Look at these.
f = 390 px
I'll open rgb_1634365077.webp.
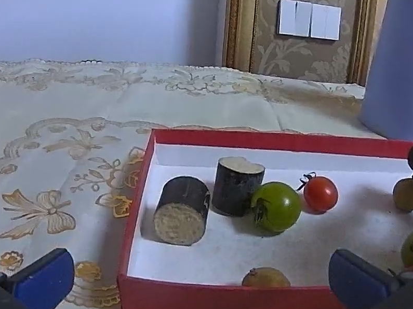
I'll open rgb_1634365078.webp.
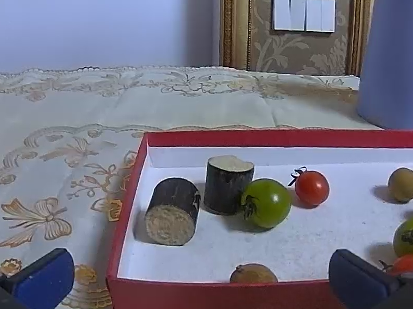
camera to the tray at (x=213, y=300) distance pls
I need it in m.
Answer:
0.184 meters.
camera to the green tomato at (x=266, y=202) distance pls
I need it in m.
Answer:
0.258 meters.
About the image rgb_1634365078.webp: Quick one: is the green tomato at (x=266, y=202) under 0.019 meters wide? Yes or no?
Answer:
No.
